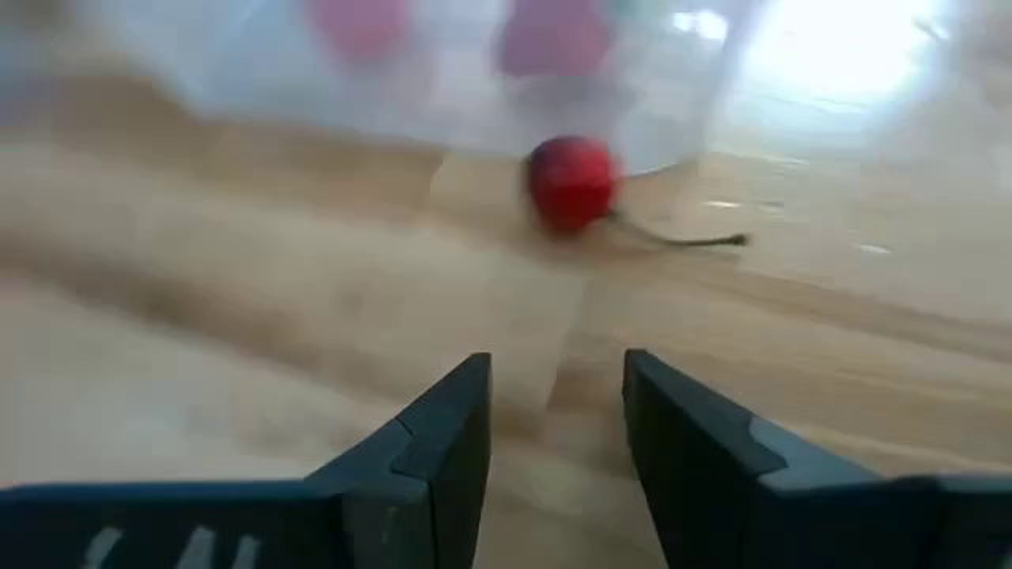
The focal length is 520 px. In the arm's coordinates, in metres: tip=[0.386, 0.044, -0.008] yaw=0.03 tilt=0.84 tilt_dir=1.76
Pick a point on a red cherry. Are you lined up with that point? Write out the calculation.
Red cherry: at (571, 179)
Going straight down, the gripper lands at: (568, 388)
Error right in the image ≈ 0.004 m
Error up in the image ≈ 0.048 m
Image right, in the arm's axes = (cos(yaw), sin(yaw)) = (cos(0.03), sin(0.03)) = (1.000, 0.030)
Image up, in the arm's axes = (-sin(yaw), cos(yaw)) = (-0.030, 1.000)
Move = error right × image right + error up × image up = 0.004 × (1.000, 0.030) + 0.048 × (-0.030, 1.000) = (0.003, 0.048) m
New position = tip + move = (0.386, 0.044) + (0.003, 0.048) = (0.389, 0.092) m
Length of the move = √(0.003² + 0.048²) = 0.048 m
Lined up (within 0.02 m)? 0.048 ≥ 0.02, so no
